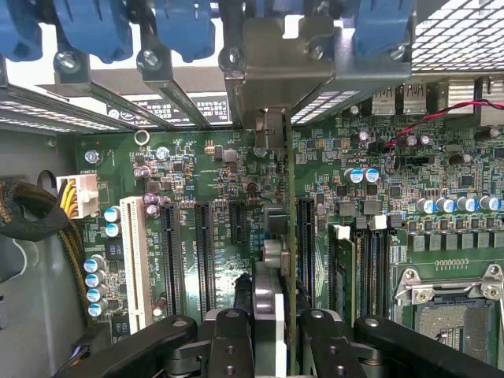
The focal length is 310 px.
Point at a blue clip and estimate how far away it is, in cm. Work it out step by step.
Pixel: (181, 27)
Edges: (157, 31), (214, 31)
Size in pixels = 214 − 157 = 57 px
Actual size ≈ 1.2 cm
Distance from the camera = focal length × actual size / size in pixels = 310 × 1.2 / 57 = 6.5 cm
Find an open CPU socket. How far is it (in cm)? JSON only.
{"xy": [453, 303], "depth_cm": 19.7}
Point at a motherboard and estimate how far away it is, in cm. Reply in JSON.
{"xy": [205, 170], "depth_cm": 18.6}
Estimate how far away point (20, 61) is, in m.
0.071
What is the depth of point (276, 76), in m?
0.078
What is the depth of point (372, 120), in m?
0.186
